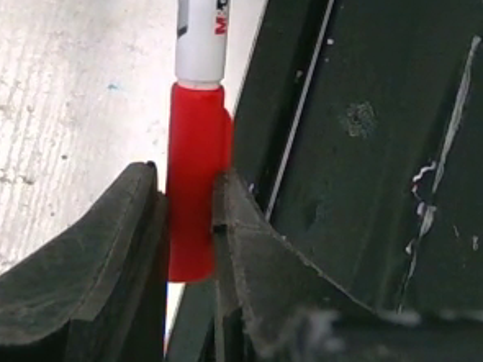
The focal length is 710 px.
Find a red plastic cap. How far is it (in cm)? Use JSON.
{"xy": [202, 128], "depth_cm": 14.0}
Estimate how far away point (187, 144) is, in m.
0.140
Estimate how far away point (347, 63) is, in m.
0.303
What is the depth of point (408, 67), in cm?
30.5
